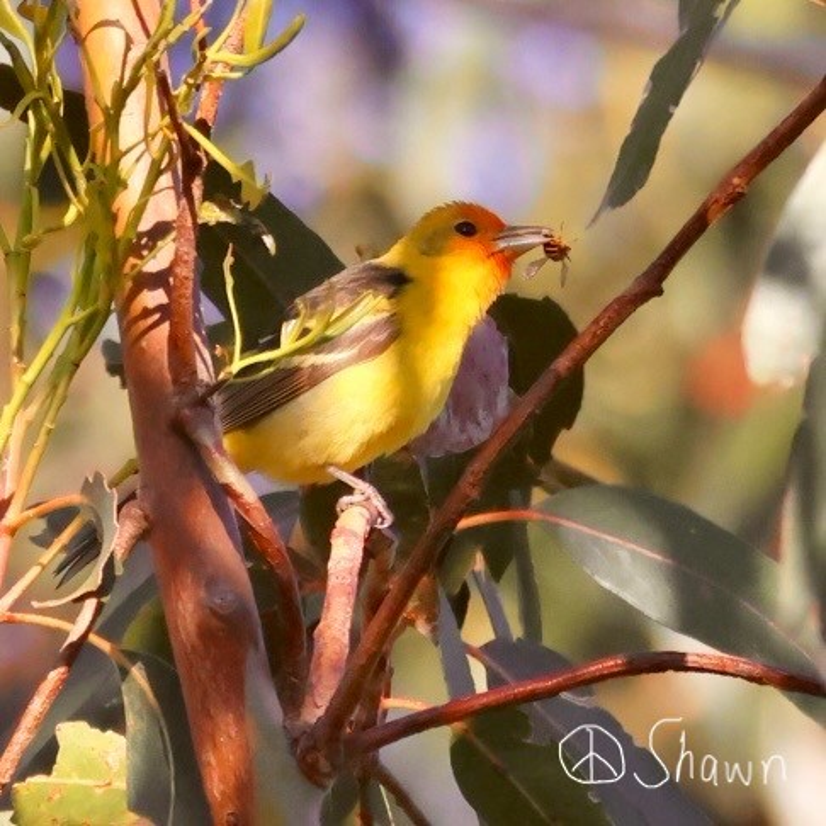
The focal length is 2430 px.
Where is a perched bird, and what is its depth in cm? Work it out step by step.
Pixel: (367, 356)
Opposite edges: (65, 580), (541, 226)
Size in the image = √((541 − 65)² + (580 − 226)²) = 593 px
Real size ≈ 17.0 cm
Depth = focal length × real size ÷ size in the image = 2430 × 17.0 ÷ 593 = 69.7 cm
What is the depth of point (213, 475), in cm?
46.5
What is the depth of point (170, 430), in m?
0.47
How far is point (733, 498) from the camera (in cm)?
76.0
